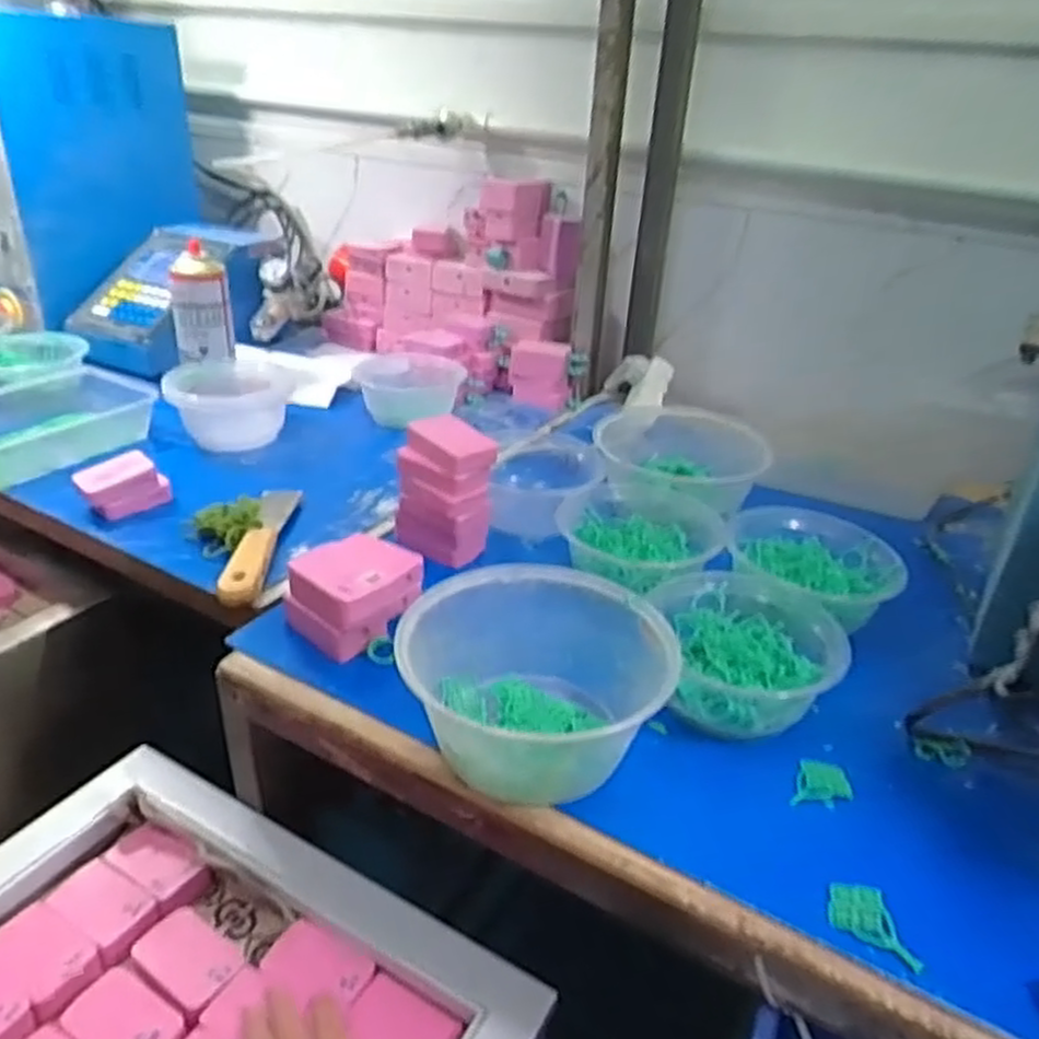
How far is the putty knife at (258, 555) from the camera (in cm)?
72.7
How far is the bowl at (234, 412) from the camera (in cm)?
94.8
